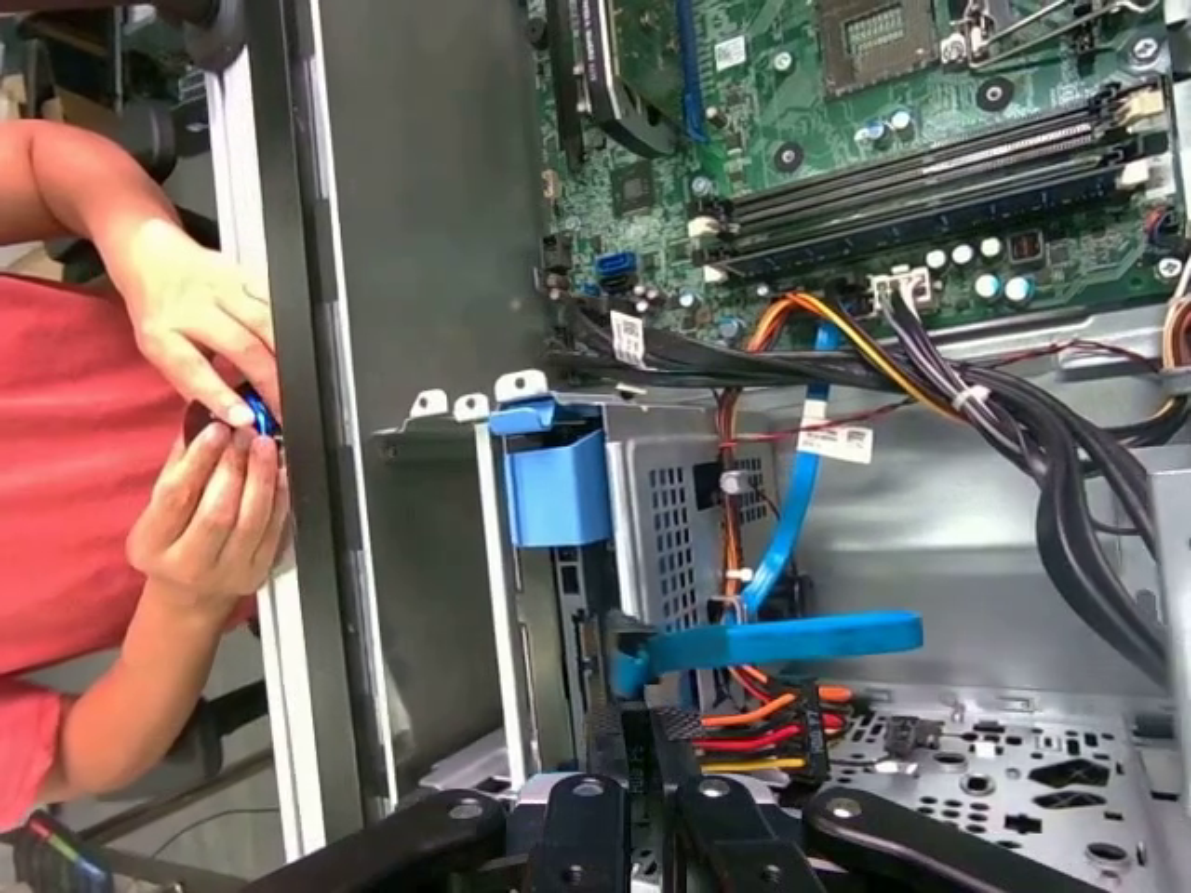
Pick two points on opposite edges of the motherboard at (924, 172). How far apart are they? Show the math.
True size ≈ 24.7 cm
Edge pixels: (544, 172), (1171, 172)
Apparent size = 1171 - 544 = 627 px
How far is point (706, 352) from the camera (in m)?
0.250
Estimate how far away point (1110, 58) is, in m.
0.246
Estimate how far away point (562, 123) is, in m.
0.352
